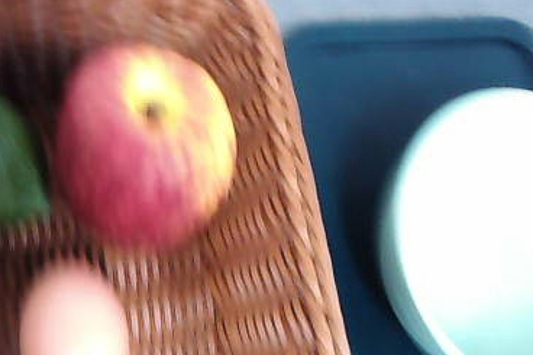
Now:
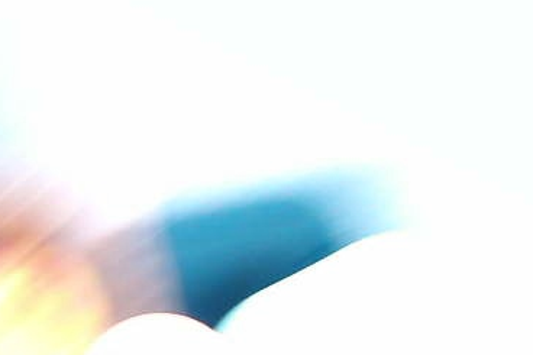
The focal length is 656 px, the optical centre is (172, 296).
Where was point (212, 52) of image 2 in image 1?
out of view
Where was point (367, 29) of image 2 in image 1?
out of view
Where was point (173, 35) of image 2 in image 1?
out of view
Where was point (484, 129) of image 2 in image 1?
out of view
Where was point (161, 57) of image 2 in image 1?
out of view
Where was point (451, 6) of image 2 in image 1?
out of view
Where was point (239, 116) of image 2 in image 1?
out of view
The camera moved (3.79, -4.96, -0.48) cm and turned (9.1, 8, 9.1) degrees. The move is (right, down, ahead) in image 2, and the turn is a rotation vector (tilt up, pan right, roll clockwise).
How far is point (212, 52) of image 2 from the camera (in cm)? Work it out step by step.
In image 1: out of view, so can't triangulate
Depth ≈ 44.6 cm
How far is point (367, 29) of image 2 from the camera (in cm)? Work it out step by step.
In image 1: out of view, so can't triangulate
Depth ≈ 50.0 cm
